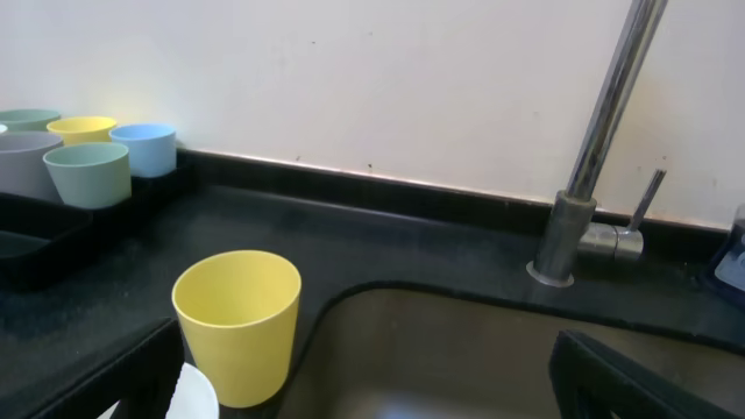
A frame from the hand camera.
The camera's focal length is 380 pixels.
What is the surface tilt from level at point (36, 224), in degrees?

88

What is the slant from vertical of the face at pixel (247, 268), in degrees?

13

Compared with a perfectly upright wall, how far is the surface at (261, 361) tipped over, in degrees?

5

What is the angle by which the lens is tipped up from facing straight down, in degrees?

63

